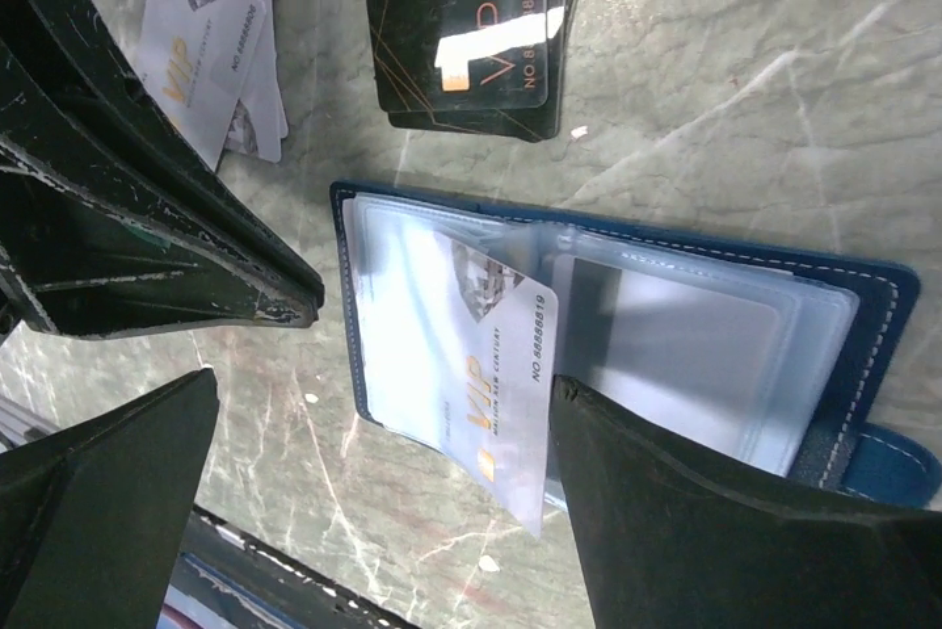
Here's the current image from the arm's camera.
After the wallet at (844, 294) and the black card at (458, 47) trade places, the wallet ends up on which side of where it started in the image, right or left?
Left
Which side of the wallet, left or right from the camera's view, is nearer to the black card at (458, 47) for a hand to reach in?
Left
